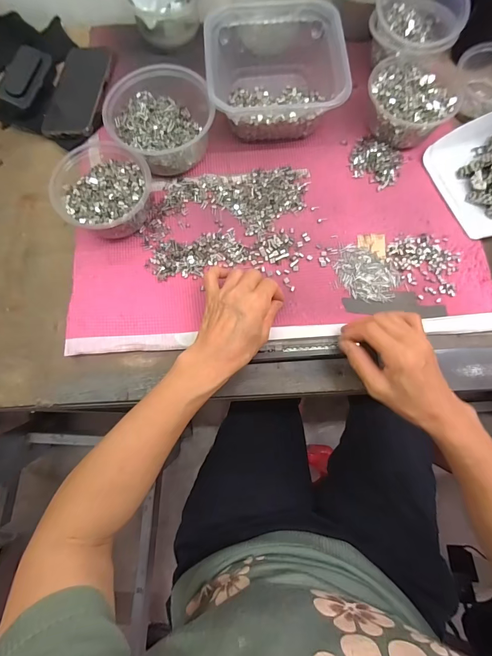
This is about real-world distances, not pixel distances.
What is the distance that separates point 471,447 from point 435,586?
280 millimetres

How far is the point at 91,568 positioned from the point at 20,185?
1.591 ft

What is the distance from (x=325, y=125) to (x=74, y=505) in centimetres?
54.9

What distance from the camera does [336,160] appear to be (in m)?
0.463

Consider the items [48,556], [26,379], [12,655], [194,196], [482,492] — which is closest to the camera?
[12,655]

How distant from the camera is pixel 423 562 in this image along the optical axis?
0.460 meters

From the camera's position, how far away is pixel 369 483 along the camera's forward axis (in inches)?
19.35

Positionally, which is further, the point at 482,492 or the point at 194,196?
the point at 194,196

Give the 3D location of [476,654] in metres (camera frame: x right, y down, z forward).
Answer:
(0.425, 0.603, 0.619)

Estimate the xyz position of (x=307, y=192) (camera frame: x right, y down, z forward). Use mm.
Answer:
(83, -183, 451)

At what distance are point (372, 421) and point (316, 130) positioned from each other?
43.6 cm

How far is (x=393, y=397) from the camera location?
0.327 meters

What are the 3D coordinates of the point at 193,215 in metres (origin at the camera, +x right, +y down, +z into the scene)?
(-0.069, -0.150, 0.445)

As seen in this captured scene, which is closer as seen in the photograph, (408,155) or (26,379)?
(26,379)

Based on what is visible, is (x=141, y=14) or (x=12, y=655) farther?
(x=141, y=14)

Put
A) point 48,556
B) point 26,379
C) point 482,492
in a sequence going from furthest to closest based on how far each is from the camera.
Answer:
point 26,379 → point 482,492 → point 48,556

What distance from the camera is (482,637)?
24.80 inches

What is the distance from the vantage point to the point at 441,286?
1.351 ft

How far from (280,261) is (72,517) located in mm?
344

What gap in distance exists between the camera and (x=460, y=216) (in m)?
0.438

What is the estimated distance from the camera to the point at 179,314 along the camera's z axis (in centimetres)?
41.3

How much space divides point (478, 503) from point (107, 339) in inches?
16.51

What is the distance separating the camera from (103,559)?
0.297 metres
